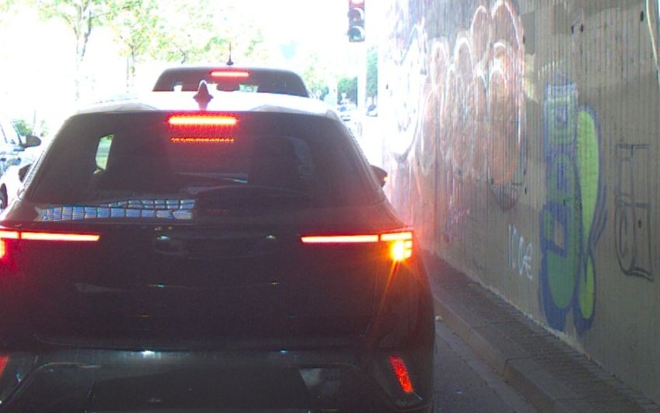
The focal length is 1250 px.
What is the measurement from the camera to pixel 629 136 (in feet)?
22.0

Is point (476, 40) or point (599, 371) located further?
point (476, 40)

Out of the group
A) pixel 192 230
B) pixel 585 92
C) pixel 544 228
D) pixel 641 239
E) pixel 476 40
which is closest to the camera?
pixel 192 230

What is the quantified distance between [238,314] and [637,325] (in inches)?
119

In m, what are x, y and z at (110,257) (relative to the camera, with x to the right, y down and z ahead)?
(-0.75, 0.17, 4.27)

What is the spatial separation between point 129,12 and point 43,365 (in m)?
55.5

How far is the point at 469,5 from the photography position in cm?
1064

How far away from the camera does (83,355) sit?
4.25 meters

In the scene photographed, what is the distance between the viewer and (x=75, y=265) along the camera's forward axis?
4.41 meters

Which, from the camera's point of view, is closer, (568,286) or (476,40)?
(568,286)

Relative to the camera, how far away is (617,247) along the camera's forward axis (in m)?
6.85

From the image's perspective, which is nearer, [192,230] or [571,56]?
[192,230]

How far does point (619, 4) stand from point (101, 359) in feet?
12.5

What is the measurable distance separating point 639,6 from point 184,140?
290 cm

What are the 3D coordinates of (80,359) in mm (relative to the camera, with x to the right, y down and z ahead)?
(-847, 496, 4266)

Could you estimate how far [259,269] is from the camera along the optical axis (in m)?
4.28

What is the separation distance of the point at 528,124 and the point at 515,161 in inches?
16.4

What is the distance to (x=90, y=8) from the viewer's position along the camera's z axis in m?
56.7

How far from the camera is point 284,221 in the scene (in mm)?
4288

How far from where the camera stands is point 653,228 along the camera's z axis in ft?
21.1

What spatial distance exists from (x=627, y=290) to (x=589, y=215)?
2.23ft

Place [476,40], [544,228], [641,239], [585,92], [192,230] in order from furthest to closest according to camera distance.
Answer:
[476,40] > [544,228] > [585,92] > [641,239] > [192,230]

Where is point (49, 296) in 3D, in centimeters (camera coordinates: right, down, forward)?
(-97, 30, 433)
